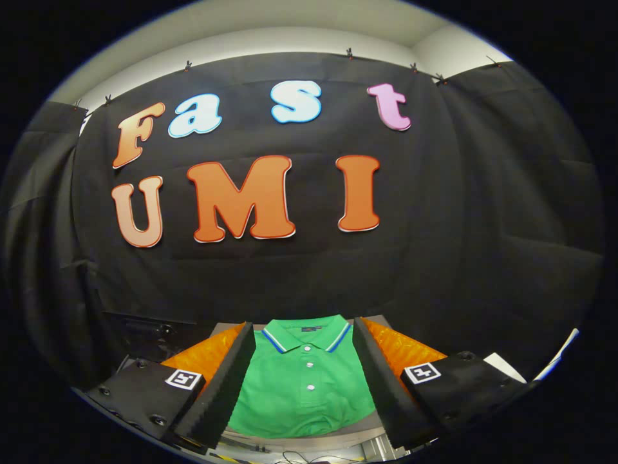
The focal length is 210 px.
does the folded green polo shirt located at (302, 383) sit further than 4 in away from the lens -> yep
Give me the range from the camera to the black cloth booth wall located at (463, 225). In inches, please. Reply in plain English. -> It's 31.6 in away.
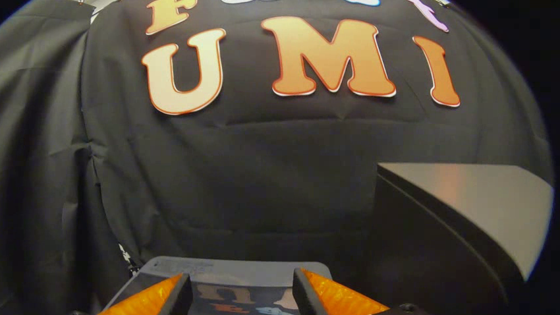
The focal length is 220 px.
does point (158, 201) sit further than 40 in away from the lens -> nope
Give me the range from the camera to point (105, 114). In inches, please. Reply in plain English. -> It's 25.1 in away.
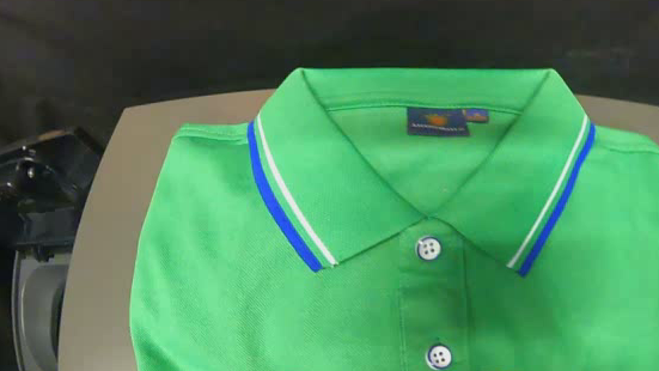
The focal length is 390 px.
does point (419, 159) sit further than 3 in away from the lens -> yep
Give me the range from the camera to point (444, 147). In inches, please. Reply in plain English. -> It's 7.1 in away.
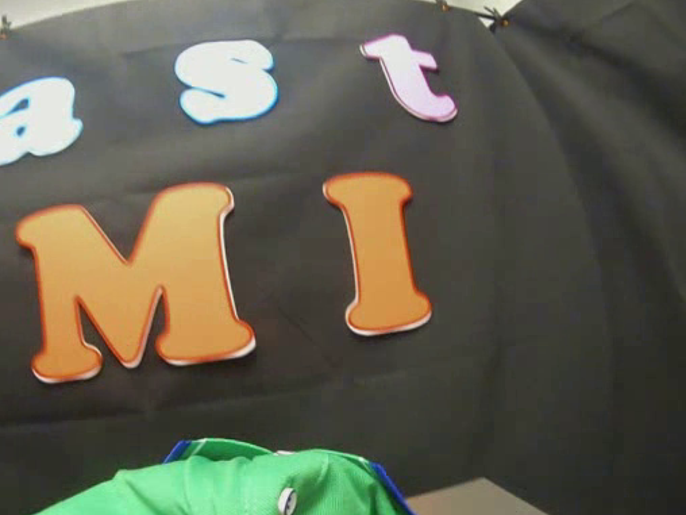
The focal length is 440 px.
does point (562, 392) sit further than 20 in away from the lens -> yep
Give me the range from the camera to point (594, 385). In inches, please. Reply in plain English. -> It's 32.2 in away.
